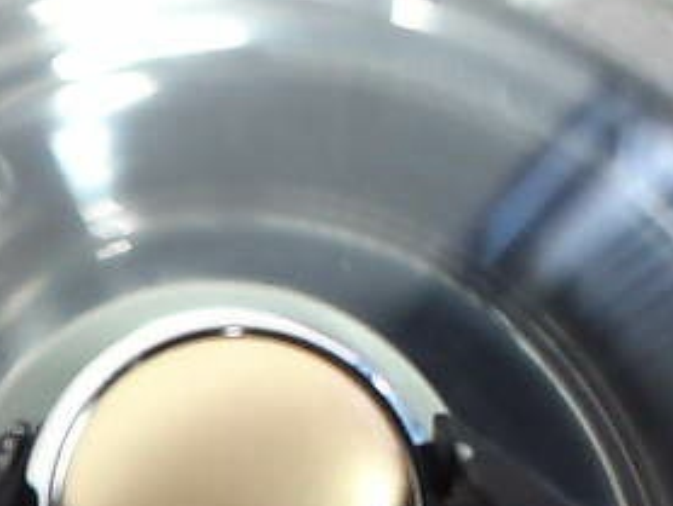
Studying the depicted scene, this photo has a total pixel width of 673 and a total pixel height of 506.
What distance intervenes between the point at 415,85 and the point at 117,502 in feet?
0.43

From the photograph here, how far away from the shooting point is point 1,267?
0.21 m

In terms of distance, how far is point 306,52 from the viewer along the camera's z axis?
0.21 m

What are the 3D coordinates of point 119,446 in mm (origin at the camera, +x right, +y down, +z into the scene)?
(-21, 19, 107)

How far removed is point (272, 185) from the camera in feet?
0.74

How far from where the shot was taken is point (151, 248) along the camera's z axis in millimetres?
223

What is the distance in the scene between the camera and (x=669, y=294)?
0.690 feet

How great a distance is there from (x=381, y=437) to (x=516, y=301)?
11.8 centimetres

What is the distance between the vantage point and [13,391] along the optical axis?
0.504 feet

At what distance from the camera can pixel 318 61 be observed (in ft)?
0.71

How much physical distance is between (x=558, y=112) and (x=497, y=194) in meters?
0.02

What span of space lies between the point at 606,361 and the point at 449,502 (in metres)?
0.11

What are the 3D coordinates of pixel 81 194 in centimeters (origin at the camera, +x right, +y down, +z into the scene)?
(-5.1, -1.2, 21.7)

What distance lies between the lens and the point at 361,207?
0.749ft

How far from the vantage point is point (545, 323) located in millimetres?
222

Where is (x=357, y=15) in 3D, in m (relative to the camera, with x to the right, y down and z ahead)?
(0.004, -0.046, 0.214)

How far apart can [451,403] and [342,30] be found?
0.08 m
